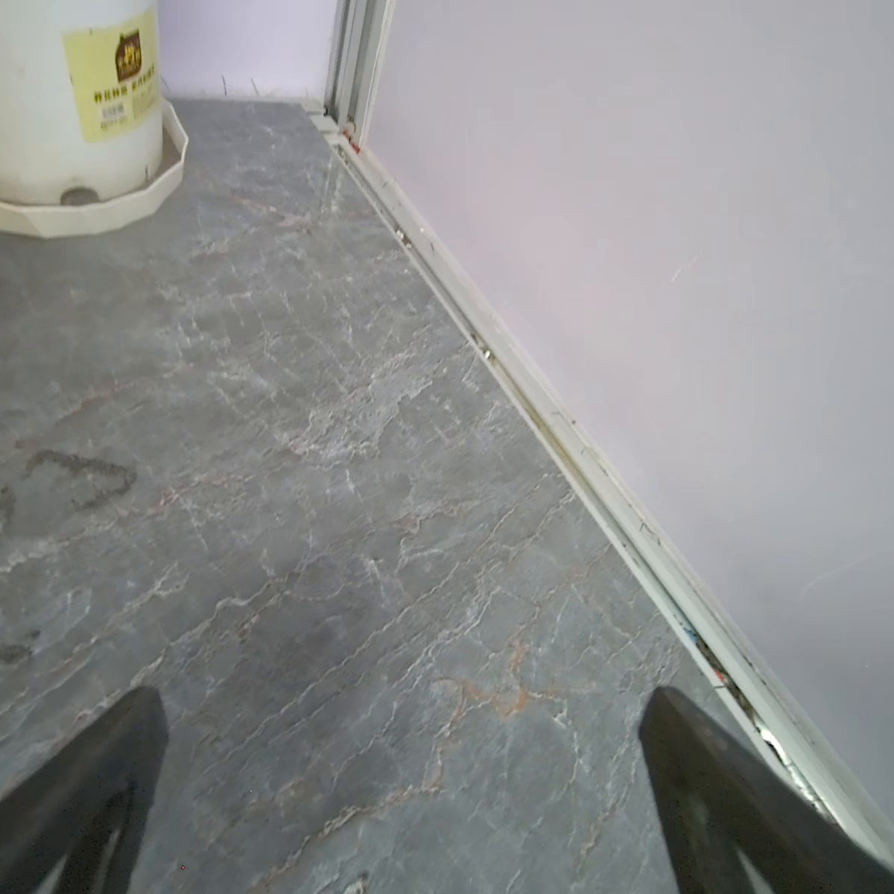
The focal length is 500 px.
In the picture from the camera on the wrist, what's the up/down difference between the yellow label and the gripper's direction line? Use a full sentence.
In end-effector coordinates, the vertical delta from the gripper's pointing axis to the yellow label is 132 mm up.

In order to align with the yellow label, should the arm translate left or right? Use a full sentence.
From the hand's current position, the yellow label is to the left.

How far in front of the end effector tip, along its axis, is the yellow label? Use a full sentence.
For the fingertips to be even with the yellow label, the arm must advance 240 mm.

